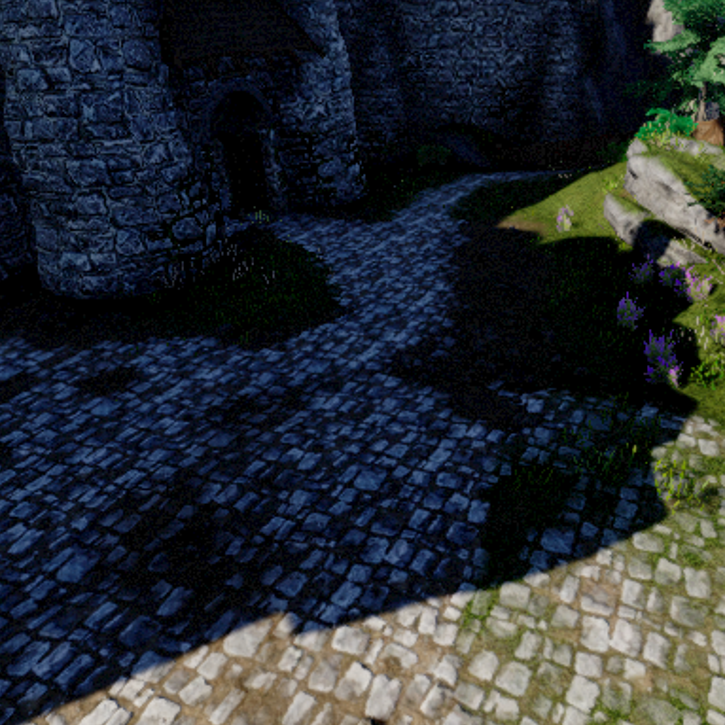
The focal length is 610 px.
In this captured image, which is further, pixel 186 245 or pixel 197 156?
pixel 197 156

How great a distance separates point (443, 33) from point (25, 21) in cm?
1800

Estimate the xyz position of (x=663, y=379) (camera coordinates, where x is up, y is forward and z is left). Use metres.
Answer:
(-0.32, 11.18, -5.84)

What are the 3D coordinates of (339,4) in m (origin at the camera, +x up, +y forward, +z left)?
(14.48, 24.17, 0.83)

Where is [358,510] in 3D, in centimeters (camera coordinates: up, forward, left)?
(-201, 845, 1)

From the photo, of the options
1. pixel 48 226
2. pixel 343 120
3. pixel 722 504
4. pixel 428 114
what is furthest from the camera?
pixel 428 114

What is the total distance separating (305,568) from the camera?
7673 mm

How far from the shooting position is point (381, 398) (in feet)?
36.5

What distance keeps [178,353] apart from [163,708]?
8036 mm

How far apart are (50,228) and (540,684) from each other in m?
15.3

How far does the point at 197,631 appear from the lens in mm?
7115

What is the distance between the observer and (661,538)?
7.57 m

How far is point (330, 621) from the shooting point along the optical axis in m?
7.01

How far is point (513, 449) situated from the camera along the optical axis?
926 cm

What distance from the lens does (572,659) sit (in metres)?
6.34

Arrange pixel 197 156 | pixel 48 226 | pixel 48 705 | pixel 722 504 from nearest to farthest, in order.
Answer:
pixel 48 705 → pixel 722 504 → pixel 48 226 → pixel 197 156

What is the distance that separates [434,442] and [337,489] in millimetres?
1775

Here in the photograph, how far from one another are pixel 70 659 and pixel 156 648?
2.93 feet

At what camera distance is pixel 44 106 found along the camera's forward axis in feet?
46.2

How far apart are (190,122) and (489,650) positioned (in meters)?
15.6

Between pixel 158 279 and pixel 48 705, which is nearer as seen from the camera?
pixel 48 705

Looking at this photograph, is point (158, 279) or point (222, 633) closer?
point (222, 633)

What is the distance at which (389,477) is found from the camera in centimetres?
897
